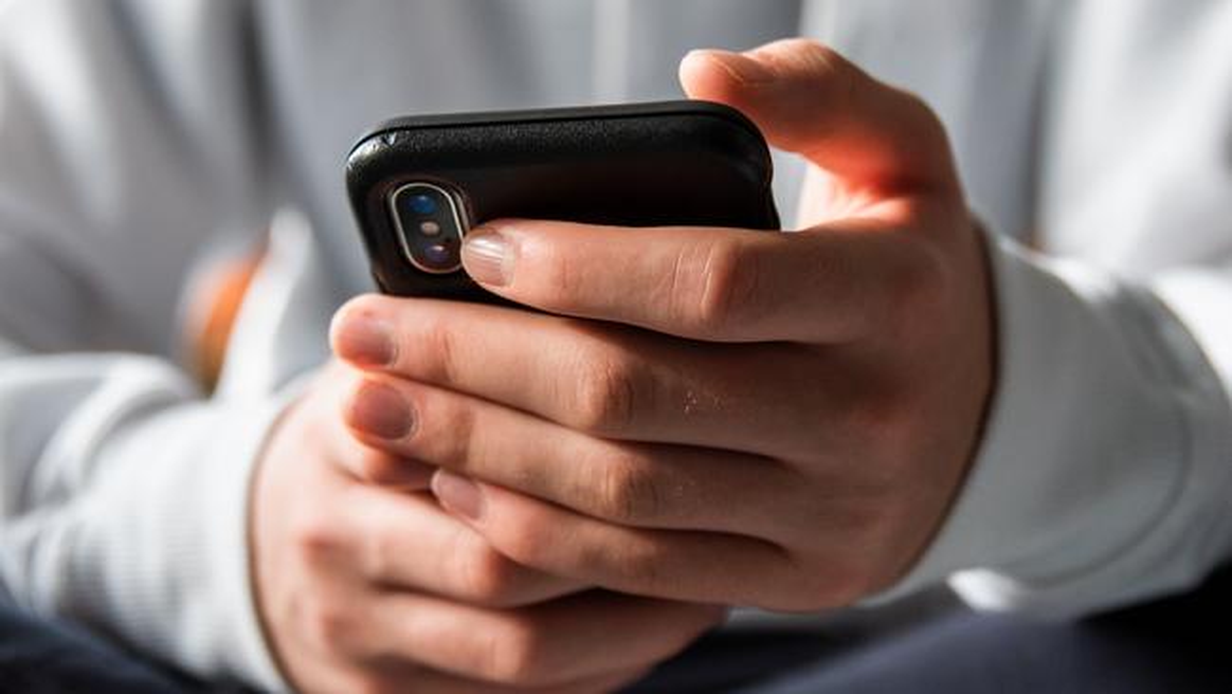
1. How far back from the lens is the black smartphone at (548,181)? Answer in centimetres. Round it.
I'd estimate 33 cm.
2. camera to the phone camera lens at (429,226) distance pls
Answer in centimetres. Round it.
It's 34 cm away.
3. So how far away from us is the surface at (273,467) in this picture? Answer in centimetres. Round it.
43 cm.
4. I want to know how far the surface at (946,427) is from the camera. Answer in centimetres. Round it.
Close to 37 cm.
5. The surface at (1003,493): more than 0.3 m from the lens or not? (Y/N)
Y
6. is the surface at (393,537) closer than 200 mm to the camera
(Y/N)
N
